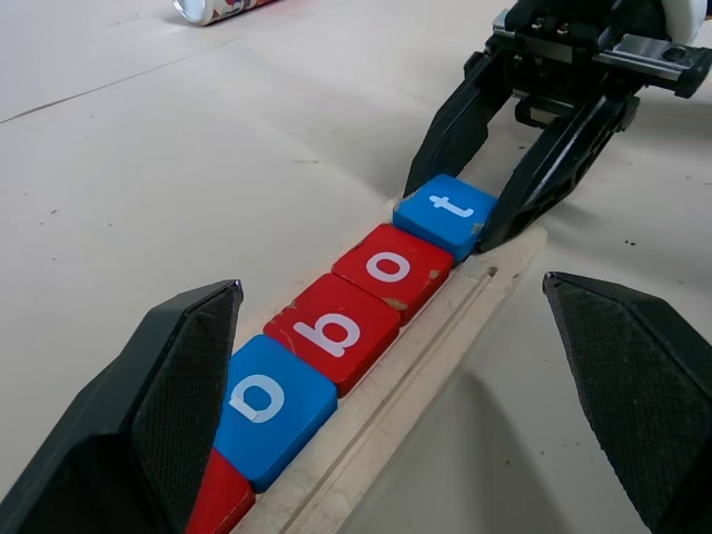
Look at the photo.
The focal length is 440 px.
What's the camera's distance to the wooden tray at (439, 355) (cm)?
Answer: 12.8 centimeters from the camera.
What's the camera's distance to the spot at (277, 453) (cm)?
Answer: 10.3 centimeters from the camera.
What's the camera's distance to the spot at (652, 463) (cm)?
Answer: 6.7 centimeters from the camera.
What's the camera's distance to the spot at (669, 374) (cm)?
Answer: 6.4 centimeters from the camera.
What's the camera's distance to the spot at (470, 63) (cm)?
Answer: 19.5 centimeters from the camera.
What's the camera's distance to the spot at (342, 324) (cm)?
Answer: 12.9 centimeters from the camera.
